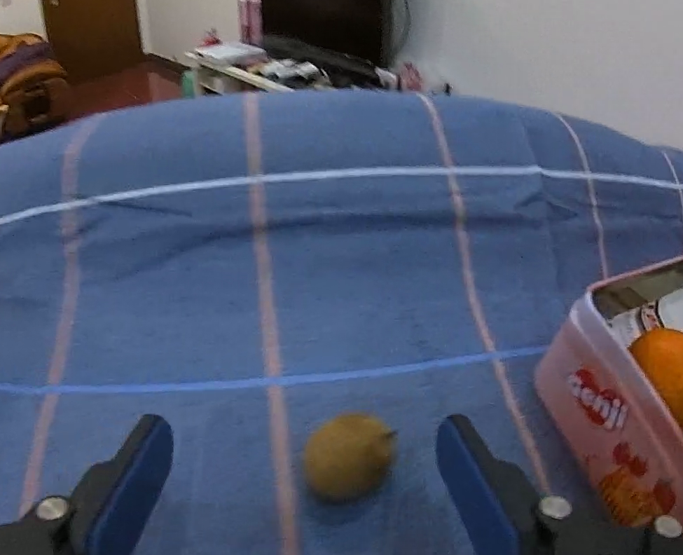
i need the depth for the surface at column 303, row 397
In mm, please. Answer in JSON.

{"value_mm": 151}

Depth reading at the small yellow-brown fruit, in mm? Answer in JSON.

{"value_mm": 116}

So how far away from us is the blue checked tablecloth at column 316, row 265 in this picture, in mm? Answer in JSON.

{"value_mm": 184}

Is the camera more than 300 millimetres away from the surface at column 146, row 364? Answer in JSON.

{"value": false}

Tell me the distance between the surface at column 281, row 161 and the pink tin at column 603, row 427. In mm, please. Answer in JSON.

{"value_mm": 170}

